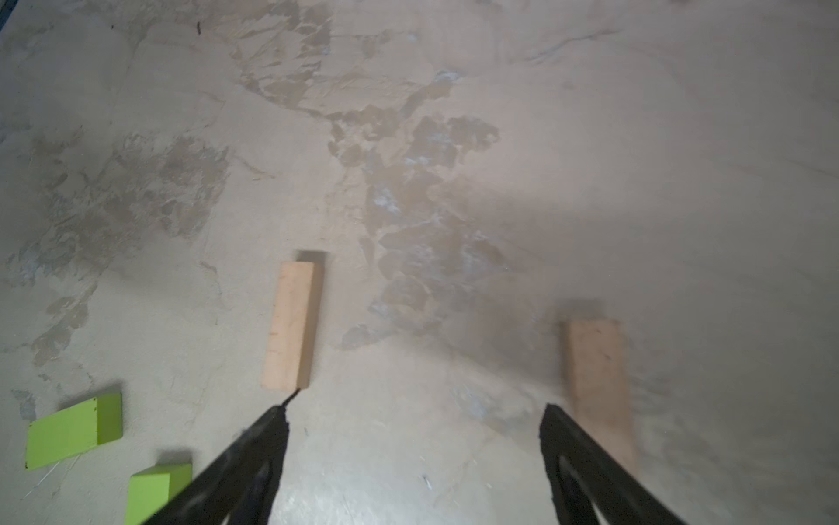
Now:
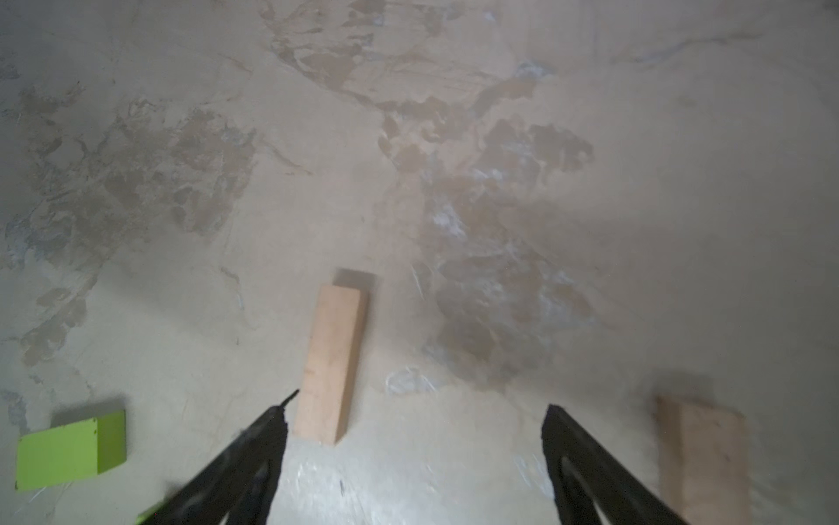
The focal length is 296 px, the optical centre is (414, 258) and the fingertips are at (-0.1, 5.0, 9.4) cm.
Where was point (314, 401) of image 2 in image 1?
[278, 358]
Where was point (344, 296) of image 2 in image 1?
[300, 269]
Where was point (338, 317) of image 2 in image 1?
[295, 286]
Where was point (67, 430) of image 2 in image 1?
[70, 410]
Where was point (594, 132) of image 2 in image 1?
[499, 118]
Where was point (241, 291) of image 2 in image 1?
[218, 280]
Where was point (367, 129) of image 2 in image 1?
[319, 136]
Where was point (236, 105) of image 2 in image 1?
[212, 130]
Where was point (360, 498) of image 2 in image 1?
[322, 440]
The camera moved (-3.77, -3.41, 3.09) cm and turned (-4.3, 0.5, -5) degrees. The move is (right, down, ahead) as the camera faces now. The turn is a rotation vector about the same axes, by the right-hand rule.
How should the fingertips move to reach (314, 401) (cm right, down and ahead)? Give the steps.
Match in image 1: (278, 358)
Lens distortion: small
Corrected for the turn = (278, 358) rotated by (4.3, -0.5, 5) degrees = (271, 322)
Shift in y = 322 - 401 = -79 px
Pixels from centre = 322 - 258 = 64 px
Depth = (focal length · move down - pixels from centre · move ahead) / shift = (296 · (-3.41) - 64 · 3.09) / (-79) = (-1009.36 - 197.76) / (-79) = -1207.12 / (-79) = 15.3 cm
Right of the camera ≈ -5.2 cm
Down from the camera ≈ 6.9 cm
From the fingertips = (right, down, depth) - fingertips = (-5.2, 6.9, 15.3) - (-0.1, 5.0, 9.4) = (-5.1, 1.9, 5.9) cm
Would closing now pinch that exact spot? no
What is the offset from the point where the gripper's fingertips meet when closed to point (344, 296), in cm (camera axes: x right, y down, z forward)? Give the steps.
Match in image 1: (300, 269)
Lens distortion: small
Corrected for the turn = (300, 269) rotated by (4.3, -0.5, 5) degrees = (297, 237)
Shift in y = 237 - 296 = -59 px
Pixels from centre = 237 - 258 = -21 px
Depth = (focal length · move down - pixels from centre · move ahead) / shift = (296 · (-3.41) - (-21) · 3.09) / (-59) = (-1009.36 - (-64.89)) / (-59) = -944.47 / (-59) = 16.0 cm
Right of the camera ≈ -3.8 cm
Down from the camera ≈ 1.9 cm
From the fingertips = (right, down, depth) - fingertips = (-3.8, 1.9, 16.0) - (-0.1, 5.0, 9.4) = (-3.7, -3.1, 6.6) cm
Would closing now pinch that exact spot? no
